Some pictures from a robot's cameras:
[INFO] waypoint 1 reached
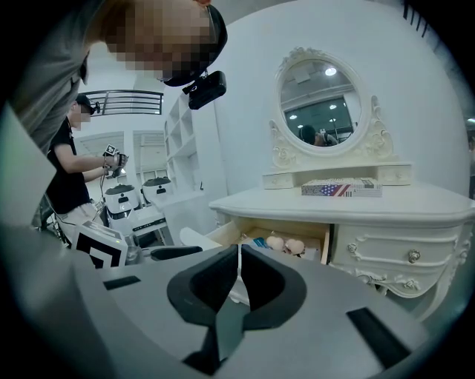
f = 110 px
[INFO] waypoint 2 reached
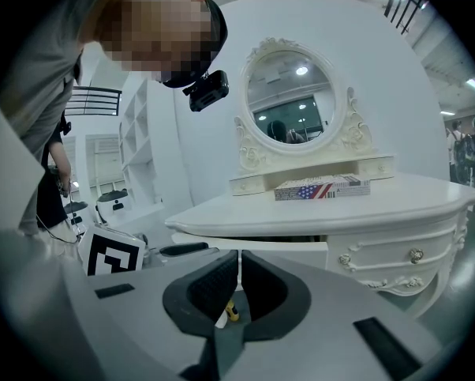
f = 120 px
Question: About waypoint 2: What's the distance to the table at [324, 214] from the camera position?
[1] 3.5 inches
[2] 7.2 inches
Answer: [2]

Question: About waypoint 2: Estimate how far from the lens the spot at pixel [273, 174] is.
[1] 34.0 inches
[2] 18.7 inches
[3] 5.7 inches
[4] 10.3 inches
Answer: [2]

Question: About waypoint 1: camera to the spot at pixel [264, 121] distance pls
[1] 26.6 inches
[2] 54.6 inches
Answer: [1]

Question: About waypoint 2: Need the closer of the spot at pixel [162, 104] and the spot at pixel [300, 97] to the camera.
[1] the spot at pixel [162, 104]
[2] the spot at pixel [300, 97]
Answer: [2]

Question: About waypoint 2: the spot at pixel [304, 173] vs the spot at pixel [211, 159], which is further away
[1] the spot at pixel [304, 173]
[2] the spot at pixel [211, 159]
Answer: [2]

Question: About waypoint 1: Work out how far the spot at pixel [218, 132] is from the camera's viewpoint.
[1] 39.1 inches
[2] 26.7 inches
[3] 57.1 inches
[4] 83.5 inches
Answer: [1]

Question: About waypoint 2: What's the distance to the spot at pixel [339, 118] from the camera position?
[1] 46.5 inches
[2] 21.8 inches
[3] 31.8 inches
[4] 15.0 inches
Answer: [4]

